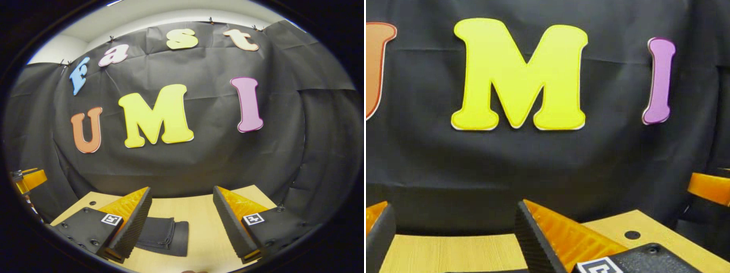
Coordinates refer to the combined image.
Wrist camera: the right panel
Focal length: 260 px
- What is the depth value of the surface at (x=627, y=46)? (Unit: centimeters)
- Depth: 69.6 centimeters.
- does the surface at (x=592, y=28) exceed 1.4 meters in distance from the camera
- no
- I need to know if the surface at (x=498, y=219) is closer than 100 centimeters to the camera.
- yes
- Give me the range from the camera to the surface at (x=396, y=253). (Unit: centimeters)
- Maybe 48.4 centimeters.
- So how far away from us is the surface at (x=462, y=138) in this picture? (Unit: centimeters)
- It's 56.0 centimeters away.
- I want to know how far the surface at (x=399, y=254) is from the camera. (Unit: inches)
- Depth: 19.1 inches.
